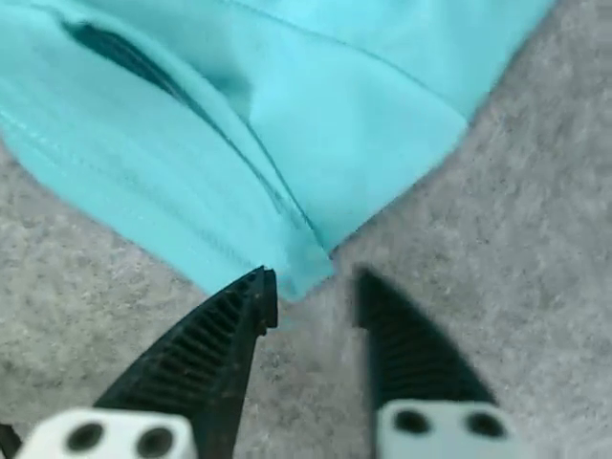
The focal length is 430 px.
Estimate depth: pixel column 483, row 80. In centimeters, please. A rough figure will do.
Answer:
14
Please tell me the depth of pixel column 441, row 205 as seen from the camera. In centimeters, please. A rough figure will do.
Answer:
15
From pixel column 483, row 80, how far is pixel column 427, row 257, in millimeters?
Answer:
63
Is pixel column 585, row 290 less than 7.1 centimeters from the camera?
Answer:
No.
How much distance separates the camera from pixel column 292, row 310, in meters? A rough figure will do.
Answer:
0.16
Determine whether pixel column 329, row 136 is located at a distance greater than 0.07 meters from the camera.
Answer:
Yes.
